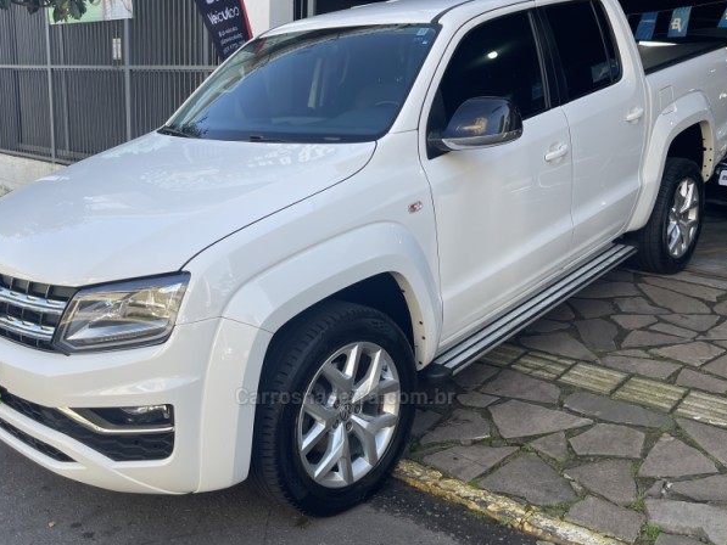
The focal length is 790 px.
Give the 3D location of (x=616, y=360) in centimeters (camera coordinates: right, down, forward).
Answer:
(146, 51, 460)

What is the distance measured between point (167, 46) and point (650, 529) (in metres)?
7.11

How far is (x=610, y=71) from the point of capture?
471 centimetres

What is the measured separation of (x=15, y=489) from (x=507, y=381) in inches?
99.0

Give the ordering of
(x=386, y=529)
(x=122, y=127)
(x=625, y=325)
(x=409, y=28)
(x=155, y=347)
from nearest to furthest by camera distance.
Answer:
(x=155, y=347)
(x=386, y=529)
(x=409, y=28)
(x=625, y=325)
(x=122, y=127)

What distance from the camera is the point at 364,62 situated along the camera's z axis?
377cm

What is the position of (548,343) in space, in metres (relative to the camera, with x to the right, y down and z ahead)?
(1.13, 0.43, 4.86)

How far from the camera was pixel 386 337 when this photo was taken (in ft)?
10.3

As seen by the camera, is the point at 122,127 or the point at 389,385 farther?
the point at 122,127

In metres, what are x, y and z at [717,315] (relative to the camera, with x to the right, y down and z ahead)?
(2.33, 0.28, 5.24)

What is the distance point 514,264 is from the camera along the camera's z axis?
12.7 ft

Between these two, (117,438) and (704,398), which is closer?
(117,438)

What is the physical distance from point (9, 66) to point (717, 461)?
1065 centimetres

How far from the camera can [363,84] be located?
12.0ft

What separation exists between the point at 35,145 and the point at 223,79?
7.43 metres

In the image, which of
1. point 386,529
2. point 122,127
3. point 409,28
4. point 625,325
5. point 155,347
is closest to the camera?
point 155,347

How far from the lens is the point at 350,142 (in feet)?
10.9

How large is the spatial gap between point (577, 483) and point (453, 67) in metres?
1.94

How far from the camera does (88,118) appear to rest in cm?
979

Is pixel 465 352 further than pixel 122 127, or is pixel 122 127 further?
pixel 122 127

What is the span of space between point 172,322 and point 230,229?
15.0 inches

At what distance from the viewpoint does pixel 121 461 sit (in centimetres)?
271

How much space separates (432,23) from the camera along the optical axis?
146 inches
